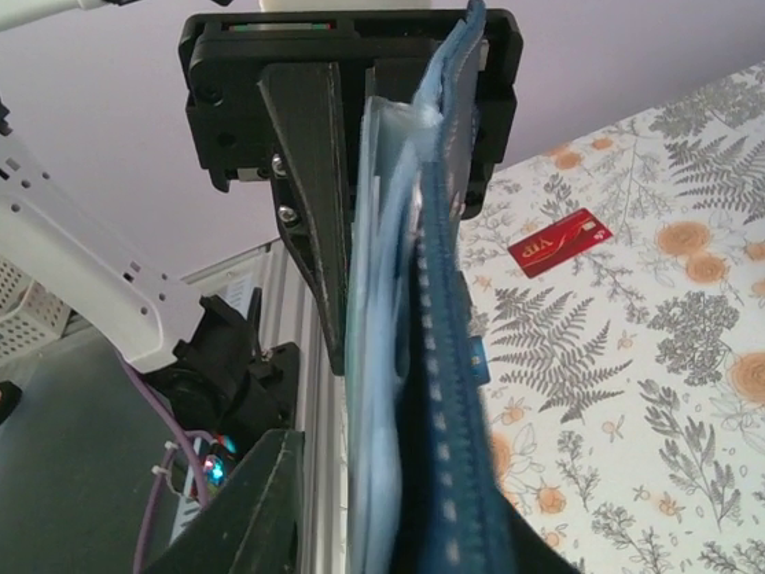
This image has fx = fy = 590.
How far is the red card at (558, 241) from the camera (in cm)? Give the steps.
Physical span ~ 8.6 cm
Edge pixels: (518, 263), (599, 221)
Apparent span = sqrt((599 - 518)**2 + (263 - 221)**2) = 91 px
Depth = focal length * physical span / apparent span = 590 * 8.6 / 91 = 55.8 cm
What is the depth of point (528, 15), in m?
0.619
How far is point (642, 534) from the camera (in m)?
0.352
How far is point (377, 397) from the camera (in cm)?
6.7
